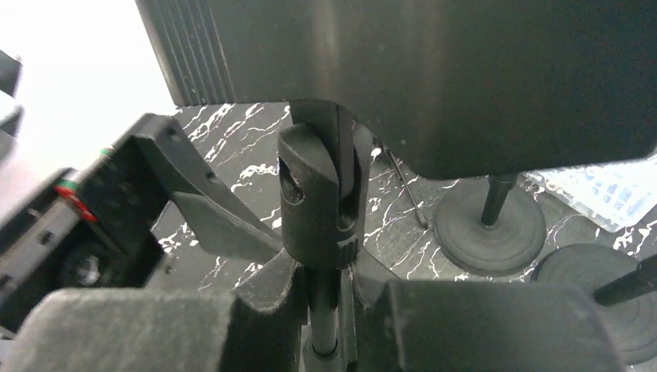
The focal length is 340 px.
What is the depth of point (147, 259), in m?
0.194
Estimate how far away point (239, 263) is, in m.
0.450
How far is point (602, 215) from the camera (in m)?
0.325
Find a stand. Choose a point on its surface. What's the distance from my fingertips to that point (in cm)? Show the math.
Where the fingertips would meet: pixel (324, 232), depth ≈ 14.9 cm
Stand: pixel (491, 240), depth ≈ 35.7 cm
Forward = object depth - fingertip depth = 35.7 - 14.9 = 20.8 cm
Right of the fingertips ≈ 17.5 cm
Down from the fingertips ≈ 3.6 cm
Straight-line distance = √(forward² + right² + down²) = √(20.8² + 17.5² + 3.6²) = 27.4 cm
